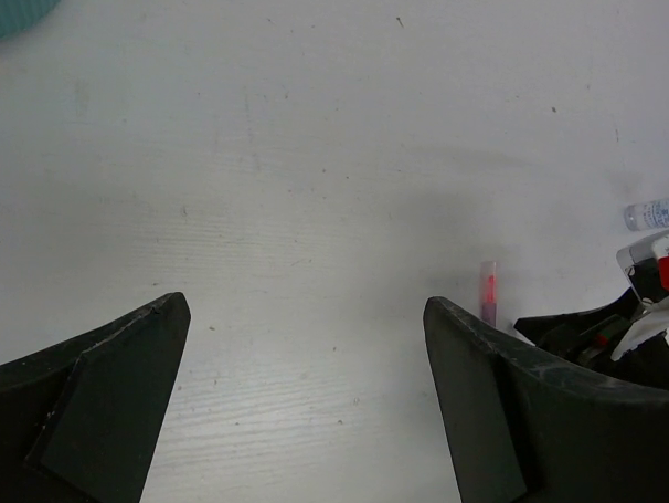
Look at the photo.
Operator: how far away is the marker seen at [487, 294] from the camera in this shot
a. 40.2 centimetres
b. 9.3 centimetres
c. 19.3 centimetres
d. 4.5 centimetres
Robot: a
Operator: Compute the depth of the organizer seen at [8, 9] in camera coordinates.
a. 10.2 centimetres
b. 21.5 centimetres
c. 4.9 centimetres
Robot: b
Operator: I need to know: is the spot at [454, 56] over 90 centimetres from the camera?
a. Yes
b. No
Robot: b
Operator: How far apart are the marker seen at [487, 294] and the spot at [529, 407] in real space, point to point?
a. 34.3 centimetres
b. 56.0 centimetres
Robot: a
Operator: between the spot at [241, 474] and the spot at [529, 407] which is further from camera
a. the spot at [241, 474]
b. the spot at [529, 407]
Robot: a
Operator: does the camera sit more than 4.9 centimetres from the spot at [115, 482]
a. No
b. Yes
Robot: b
